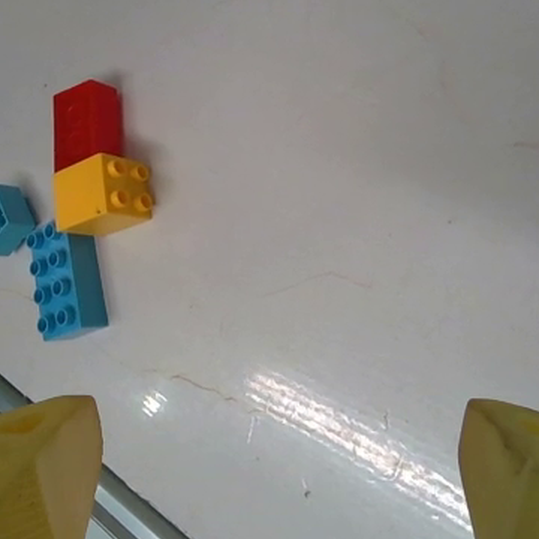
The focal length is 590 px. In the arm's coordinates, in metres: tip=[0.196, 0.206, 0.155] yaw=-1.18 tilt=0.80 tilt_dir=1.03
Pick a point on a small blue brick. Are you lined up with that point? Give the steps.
Small blue brick: at (71, 298)
Going straight down, the gripper lands at: (483, 358)
Error right in the picture ≈ -0.206 m
Error up in the picture ≈ 0.021 m
Picture right, in the arm's axes = (cos(yaw), sin(yaw)) = (cos(-1.18), sin(-1.18)) = (0.381, -0.925)
Picture up, in the arm's axes = (-sin(yaw), cos(yaw)) = (0.925, 0.381)
Move = error right × picture right + error up × picture up = -0.206 × (0.381, -0.925) + 0.021 × (0.925, 0.381) = (-0.059, 0.199) m
Goal = tip + move = (0.196, 0.206) + (-0.059, 0.199) = (0.137, 0.405) m
Distance to move = √((-0.059)² + 0.199²) = 0.208 m
Lined up (within 0.02 m)? 0.208 ≥ 0.02, so no
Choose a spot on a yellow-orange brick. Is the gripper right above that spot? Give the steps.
Yellow-orange brick: at (104, 196)
Going straight down, the gripper lands at: (483, 358)
Error right in the picture ≈ -0.170 m
Error up in the picture ≈ 0.070 m
Picture right, in the arm's axes = (cos(yaw), sin(yaw)) = (cos(-1.18), sin(-1.18)) = (0.381, -0.925)
Picture up, in the arm's axes = (-sin(yaw), cos(yaw)) = (0.925, 0.381)
Move = error right × picture right + error up × picture up = -0.170 × (0.381, -0.925) + 0.070 × (0.925, 0.381) = (0.000, 0.184) m
Goal = tip + move = (0.196, 0.206) + (0.000, 0.184) = (0.196, 0.390) m
Distance to move = √(0.000² + 0.184²) = 0.184 m
Lined up (within 0.02 m)? 0.184 ≥ 0.02, so no
